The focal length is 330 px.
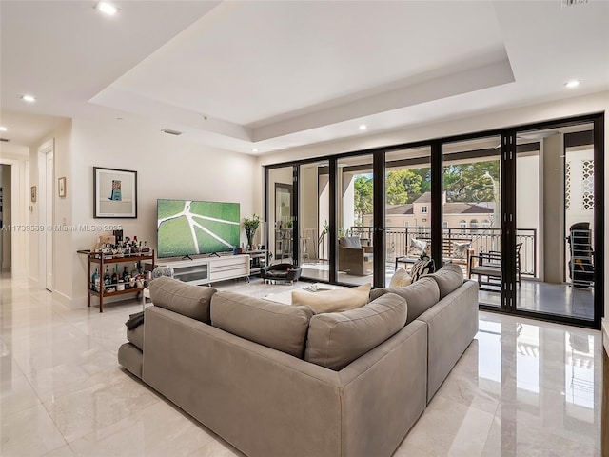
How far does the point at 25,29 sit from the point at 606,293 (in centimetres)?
573

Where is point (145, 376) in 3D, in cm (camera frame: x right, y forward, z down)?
(-112, 231, 104)

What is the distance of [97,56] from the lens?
2.73 metres

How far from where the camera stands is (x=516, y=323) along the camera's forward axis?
3830 mm

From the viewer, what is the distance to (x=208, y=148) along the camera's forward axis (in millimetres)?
6059

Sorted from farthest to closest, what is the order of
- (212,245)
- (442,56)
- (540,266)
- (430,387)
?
1. (212,245)
2. (540,266)
3. (442,56)
4. (430,387)

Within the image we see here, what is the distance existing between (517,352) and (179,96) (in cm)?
463

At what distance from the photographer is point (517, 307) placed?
416 centimetres

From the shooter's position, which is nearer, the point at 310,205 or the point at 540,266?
the point at 540,266

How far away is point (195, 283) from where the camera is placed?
540 centimetres

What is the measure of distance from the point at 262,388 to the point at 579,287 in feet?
13.6

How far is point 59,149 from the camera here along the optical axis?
4.72m

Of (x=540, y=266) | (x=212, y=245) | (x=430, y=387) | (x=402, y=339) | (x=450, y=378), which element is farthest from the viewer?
(x=212, y=245)

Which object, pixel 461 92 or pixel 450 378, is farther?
pixel 461 92

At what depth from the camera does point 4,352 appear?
296 centimetres

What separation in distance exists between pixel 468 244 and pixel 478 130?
1.54 metres

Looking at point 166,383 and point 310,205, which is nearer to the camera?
point 166,383

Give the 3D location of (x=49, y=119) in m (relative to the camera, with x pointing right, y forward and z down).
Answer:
(-3.41, 4.41, -1.46)

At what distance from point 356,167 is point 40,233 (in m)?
5.70

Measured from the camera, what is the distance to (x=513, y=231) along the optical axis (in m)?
4.14

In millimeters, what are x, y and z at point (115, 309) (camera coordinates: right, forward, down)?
(-2537, 4422, 1093)

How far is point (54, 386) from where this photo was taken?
93.6 inches

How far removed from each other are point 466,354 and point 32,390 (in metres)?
3.40
